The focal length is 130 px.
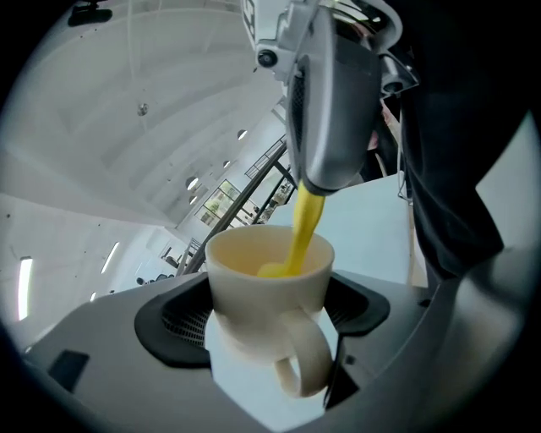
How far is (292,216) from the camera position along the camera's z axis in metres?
0.717

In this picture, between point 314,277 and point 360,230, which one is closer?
point 314,277

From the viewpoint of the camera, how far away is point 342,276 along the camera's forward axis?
0.064 metres

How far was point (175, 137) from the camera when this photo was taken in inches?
117.09

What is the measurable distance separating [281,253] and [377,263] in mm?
323

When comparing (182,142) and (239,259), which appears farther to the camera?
(182,142)

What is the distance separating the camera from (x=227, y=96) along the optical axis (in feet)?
11.286

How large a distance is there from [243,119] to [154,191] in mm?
4626

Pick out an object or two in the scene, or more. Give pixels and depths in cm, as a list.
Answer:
- cream ceramic cup [254, 310]: 4.7 cm

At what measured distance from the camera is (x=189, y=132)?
3375 mm

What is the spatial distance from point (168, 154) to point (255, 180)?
4000 millimetres

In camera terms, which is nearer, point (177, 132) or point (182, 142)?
point (177, 132)

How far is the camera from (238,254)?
9.3 centimetres

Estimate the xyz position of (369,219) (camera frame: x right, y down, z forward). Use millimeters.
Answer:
(324, 27, 346)

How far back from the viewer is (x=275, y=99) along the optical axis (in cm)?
392.8

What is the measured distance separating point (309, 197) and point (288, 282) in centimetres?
4.2

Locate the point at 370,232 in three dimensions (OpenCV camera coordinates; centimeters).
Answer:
(30.4, 6.6, 31.9)

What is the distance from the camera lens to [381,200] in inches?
13.67
